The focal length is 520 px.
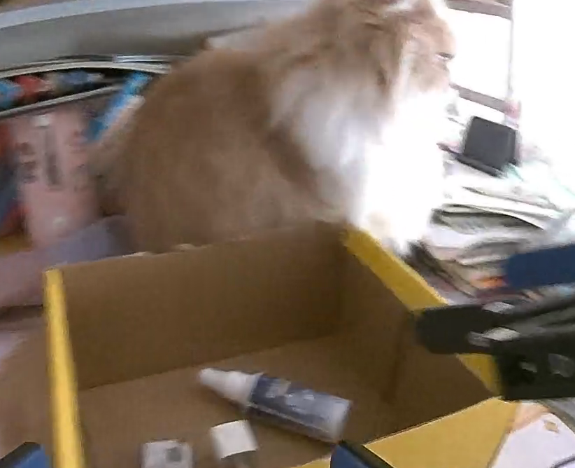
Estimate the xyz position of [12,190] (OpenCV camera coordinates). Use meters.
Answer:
(-0.321, -0.062, 0.558)

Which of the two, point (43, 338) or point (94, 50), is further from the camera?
point (94, 50)

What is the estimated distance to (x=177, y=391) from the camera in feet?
1.308

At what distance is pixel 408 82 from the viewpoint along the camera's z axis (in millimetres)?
372

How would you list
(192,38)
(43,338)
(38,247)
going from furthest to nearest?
(192,38) > (38,247) > (43,338)

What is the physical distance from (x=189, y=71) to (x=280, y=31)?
0.088 metres

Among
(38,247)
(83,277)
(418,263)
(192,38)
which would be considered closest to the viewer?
(83,277)

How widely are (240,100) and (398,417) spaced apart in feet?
0.913

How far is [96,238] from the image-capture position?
1.654ft

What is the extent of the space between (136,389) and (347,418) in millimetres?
172

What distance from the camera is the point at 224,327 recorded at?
42.2 centimetres

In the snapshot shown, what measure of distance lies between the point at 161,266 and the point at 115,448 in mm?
140

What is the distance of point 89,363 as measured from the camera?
384 millimetres

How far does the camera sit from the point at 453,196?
0.572 metres

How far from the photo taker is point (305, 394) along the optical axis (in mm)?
360

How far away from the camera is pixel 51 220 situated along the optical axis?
20.25 inches

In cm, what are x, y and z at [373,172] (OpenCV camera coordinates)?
(6.8, -4.9, 40.4)

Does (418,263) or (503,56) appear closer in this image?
(418,263)

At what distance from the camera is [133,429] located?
0.361m

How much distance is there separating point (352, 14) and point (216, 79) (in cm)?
12.6

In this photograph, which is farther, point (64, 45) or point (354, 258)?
point (64, 45)

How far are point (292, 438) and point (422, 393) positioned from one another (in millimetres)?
101

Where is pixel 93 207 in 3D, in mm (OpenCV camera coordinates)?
(-209, -32, 542)
